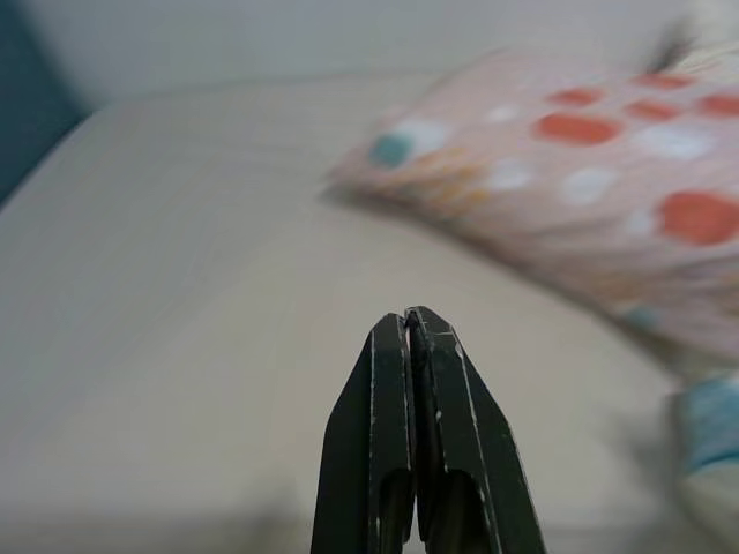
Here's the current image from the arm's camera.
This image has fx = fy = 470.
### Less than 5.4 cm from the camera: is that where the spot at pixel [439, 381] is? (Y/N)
N

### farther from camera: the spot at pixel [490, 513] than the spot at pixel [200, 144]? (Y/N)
N

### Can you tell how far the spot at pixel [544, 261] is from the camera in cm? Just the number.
48.9

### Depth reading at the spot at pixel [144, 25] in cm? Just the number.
87.1

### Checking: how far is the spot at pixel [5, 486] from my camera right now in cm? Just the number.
47.1

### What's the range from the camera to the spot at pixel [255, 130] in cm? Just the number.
82.7

